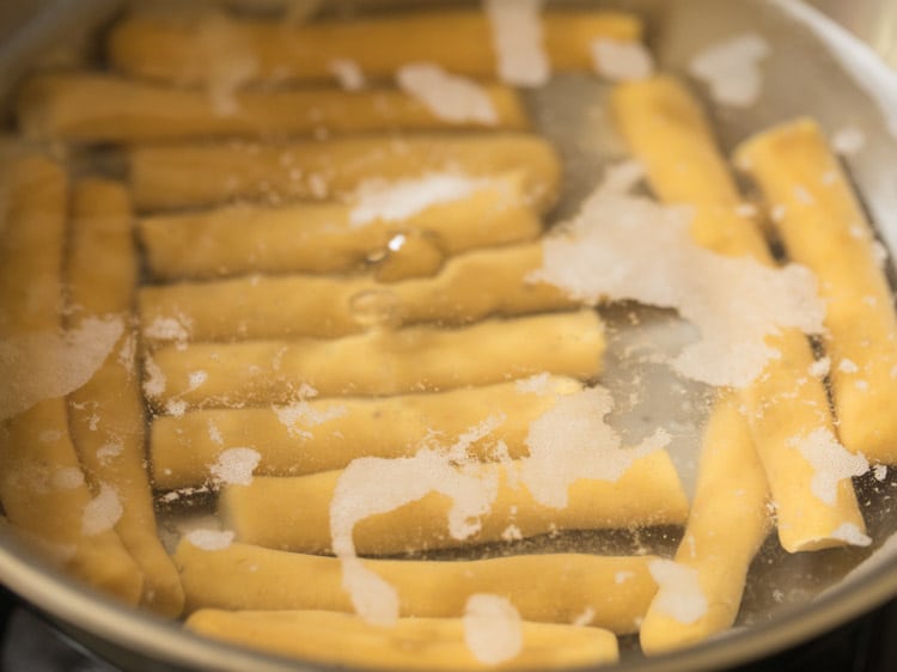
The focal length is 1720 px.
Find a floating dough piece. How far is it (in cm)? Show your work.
Location: (345, 42)
Opposite edges: (111, 49), (639, 35)
Apparent span = √((639 − 111)² + (49 − 35)²) = 528 px
Physical span ≈ 15.0 cm
Depth = focal length × physical span ÷ apparent span = 1720 × 15.0 ÷ 528 = 48.9 cm
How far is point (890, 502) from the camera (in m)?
0.390
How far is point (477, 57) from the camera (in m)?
0.490
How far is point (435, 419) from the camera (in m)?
0.395
